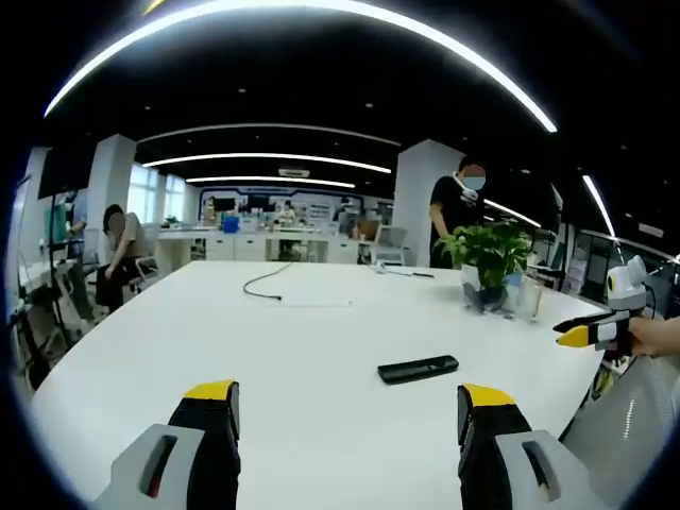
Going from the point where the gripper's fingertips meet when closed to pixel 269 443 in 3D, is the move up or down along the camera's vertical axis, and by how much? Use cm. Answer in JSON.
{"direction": "down", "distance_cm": 13.2}

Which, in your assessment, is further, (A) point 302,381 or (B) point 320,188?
(B) point 320,188

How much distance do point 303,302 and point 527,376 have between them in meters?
0.583

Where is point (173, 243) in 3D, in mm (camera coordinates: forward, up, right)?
(2371, 452, -2473)

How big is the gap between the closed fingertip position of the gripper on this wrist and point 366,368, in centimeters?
25.1

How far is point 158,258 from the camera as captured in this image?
2.054 m

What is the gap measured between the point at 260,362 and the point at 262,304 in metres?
0.262

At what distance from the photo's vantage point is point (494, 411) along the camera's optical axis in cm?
6.9

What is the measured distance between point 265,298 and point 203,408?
1.913 ft

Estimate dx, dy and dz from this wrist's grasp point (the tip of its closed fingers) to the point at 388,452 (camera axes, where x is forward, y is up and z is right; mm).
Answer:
(66, -143, 42)

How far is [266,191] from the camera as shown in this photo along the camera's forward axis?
5149 millimetres

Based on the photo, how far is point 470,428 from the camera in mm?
67

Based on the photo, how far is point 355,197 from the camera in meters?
5.585

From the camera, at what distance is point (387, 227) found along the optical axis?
2815 mm

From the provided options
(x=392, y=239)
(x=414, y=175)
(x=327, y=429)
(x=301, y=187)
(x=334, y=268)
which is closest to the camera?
(x=327, y=429)

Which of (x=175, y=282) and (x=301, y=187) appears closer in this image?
(x=175, y=282)

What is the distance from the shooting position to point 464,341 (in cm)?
45.8

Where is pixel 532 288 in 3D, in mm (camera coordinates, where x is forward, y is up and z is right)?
(571, -40, 599)

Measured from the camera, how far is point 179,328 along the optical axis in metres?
0.366

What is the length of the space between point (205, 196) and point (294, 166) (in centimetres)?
256.5

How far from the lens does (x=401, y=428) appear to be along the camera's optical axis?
0.226m

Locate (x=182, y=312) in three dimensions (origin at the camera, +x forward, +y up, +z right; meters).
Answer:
(0.435, -0.090, -0.421)

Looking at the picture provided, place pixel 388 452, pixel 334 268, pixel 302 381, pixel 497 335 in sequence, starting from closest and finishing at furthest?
pixel 388 452 < pixel 302 381 < pixel 497 335 < pixel 334 268

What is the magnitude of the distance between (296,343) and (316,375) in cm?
10.1

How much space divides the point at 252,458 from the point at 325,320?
37.6cm

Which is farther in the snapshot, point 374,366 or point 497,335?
point 497,335

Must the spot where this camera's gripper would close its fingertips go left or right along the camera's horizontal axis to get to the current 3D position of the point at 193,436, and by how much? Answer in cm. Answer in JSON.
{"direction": "left", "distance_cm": 5.3}
